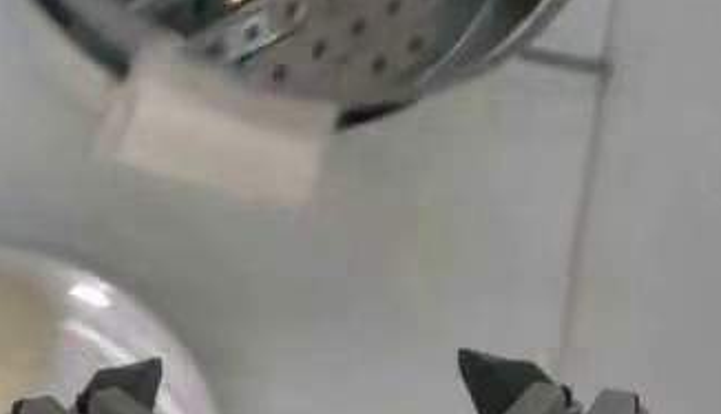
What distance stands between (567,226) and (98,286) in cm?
35.2

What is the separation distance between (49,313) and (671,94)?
0.47 m

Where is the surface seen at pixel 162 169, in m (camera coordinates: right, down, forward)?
(-0.077, -0.015, 0.280)

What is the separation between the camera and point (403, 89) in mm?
297

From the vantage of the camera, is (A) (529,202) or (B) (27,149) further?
(A) (529,202)

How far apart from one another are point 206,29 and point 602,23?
0.37 m

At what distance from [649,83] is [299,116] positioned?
40.7 centimetres

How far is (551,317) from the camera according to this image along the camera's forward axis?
1.866 feet

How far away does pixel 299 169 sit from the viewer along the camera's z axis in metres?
0.29

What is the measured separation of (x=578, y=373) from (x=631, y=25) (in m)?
0.27

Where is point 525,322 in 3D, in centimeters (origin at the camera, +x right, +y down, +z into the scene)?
(12.0, 8.5, 55.9)

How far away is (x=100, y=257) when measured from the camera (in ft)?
1.45

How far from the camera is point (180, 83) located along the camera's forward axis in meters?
0.27

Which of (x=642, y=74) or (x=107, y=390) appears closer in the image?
(x=107, y=390)

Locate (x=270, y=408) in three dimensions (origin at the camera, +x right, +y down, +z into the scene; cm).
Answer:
(-5.9, 13.1, 47.6)

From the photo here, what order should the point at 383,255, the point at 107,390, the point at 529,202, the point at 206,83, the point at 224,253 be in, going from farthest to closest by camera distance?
the point at 529,202 → the point at 383,255 → the point at 224,253 → the point at 206,83 → the point at 107,390

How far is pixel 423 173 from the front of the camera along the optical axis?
0.54 meters

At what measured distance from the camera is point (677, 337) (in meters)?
0.52

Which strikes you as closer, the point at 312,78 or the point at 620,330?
the point at 312,78

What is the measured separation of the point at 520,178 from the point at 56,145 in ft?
1.10

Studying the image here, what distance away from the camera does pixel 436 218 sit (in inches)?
21.14

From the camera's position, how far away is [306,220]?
1.631 feet

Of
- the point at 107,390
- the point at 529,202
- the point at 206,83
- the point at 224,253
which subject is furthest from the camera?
the point at 529,202
